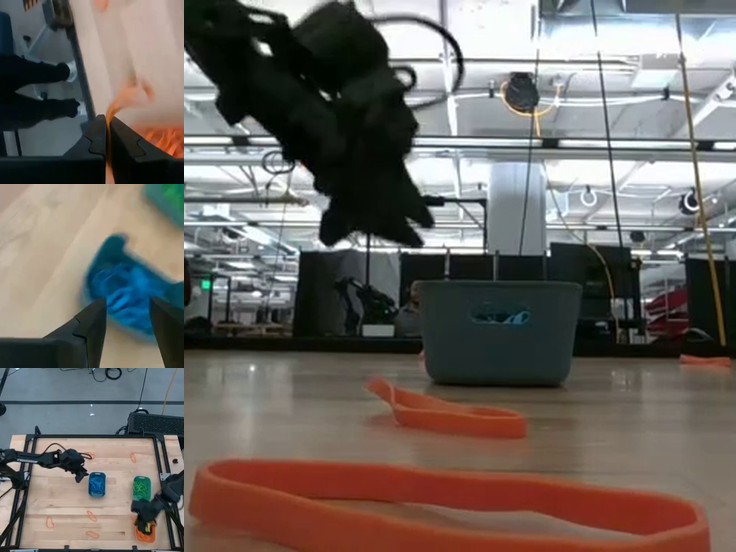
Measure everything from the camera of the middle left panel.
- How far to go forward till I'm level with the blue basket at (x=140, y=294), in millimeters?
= 101
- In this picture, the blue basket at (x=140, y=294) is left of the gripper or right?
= right
